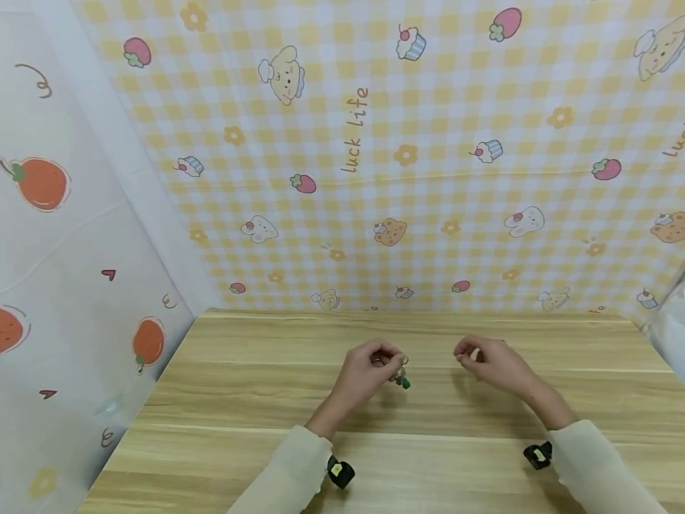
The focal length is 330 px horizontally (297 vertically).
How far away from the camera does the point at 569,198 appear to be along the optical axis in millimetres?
574

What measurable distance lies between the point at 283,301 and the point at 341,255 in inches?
8.40

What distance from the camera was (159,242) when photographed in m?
0.68

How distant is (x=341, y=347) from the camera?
0.71m

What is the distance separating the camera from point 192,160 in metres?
0.58

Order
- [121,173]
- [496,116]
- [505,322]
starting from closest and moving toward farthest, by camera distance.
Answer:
[496,116]
[121,173]
[505,322]

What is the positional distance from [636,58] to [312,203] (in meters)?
0.52

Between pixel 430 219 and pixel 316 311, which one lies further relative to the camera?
pixel 316 311

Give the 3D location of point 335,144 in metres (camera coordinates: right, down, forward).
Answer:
(-0.012, -0.203, 0.539)

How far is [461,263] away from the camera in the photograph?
0.69m

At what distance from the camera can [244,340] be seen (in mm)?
744

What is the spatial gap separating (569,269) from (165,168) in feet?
2.66

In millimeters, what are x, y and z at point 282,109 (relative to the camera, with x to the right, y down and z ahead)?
(-90, -248, 505)

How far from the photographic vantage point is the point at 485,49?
44.8 cm

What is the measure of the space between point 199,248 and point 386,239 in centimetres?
39.5

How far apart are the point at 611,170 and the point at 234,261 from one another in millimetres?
724

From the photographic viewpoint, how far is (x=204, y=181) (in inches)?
23.96

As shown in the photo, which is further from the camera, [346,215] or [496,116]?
[346,215]

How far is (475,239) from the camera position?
645 mm

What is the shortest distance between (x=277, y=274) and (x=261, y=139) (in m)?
0.33

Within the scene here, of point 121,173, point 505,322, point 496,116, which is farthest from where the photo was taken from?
point 505,322

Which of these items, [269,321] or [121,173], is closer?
[121,173]

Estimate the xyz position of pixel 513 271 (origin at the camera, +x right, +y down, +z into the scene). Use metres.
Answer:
(0.360, 0.033, 0.688)
